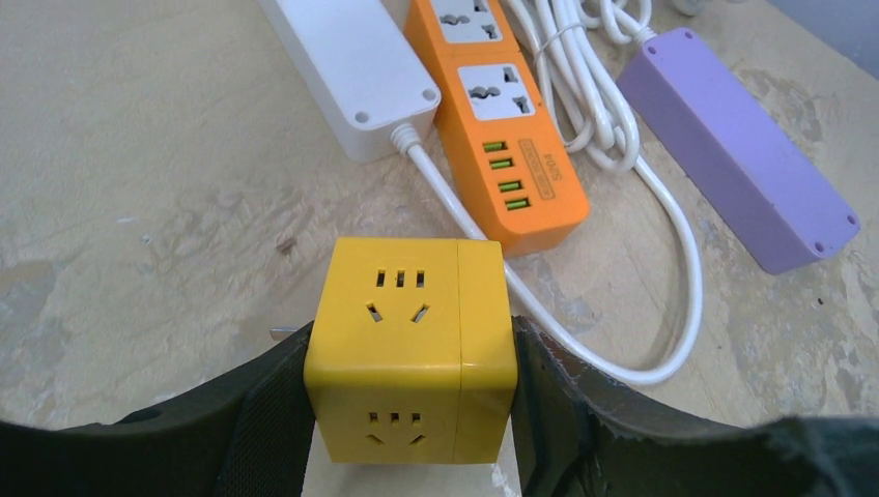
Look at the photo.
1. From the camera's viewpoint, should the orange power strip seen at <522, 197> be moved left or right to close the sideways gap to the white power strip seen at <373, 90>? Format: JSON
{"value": "left"}
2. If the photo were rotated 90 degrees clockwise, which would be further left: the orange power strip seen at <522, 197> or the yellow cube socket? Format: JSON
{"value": "the yellow cube socket"}
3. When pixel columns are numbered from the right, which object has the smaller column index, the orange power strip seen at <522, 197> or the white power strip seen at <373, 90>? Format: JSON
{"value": "the orange power strip"}
